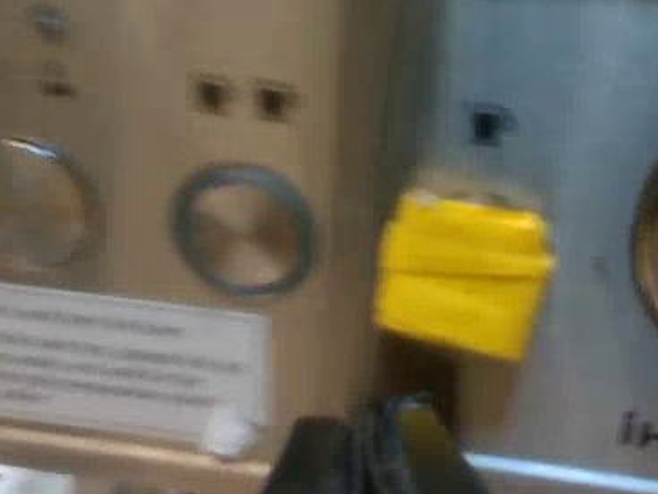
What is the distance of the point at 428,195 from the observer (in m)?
0.14

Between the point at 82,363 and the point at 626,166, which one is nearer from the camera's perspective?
the point at 626,166

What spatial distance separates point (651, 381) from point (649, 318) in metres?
0.01

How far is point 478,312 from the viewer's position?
0.14 m

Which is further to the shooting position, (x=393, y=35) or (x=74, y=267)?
(x=74, y=267)

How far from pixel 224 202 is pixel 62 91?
2.5cm

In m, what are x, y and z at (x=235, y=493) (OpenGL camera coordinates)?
(-0.015, -0.038, -0.173)

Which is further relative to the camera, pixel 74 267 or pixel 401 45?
pixel 74 267

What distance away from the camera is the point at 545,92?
13.3cm

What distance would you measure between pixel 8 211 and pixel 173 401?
37mm

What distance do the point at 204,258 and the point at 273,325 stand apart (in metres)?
0.01

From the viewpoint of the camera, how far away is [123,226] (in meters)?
0.15

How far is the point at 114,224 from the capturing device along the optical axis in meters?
0.15

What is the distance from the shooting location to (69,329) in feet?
0.53

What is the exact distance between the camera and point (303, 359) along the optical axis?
157 millimetres

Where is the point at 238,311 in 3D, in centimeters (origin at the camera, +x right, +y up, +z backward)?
(-1.3, -0.9, -15.5)

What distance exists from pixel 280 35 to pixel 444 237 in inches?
1.28

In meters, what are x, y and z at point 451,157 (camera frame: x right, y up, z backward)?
(0.015, 0.011, -0.138)

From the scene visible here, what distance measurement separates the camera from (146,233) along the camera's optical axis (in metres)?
0.15

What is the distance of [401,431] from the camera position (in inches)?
4.23

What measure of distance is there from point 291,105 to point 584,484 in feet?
0.23
